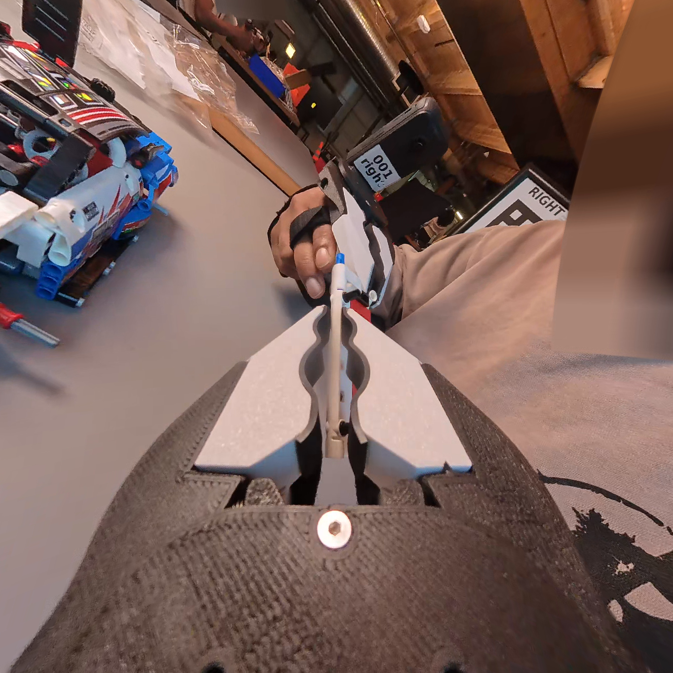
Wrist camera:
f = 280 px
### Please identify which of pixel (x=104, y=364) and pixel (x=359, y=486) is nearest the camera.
pixel (x=104, y=364)

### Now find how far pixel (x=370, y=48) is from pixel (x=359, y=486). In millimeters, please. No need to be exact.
6710

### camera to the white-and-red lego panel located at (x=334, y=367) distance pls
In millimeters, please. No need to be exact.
133

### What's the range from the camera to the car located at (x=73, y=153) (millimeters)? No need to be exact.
127

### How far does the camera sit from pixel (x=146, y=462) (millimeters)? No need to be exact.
65

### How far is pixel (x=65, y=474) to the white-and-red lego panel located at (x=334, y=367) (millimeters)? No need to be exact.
111

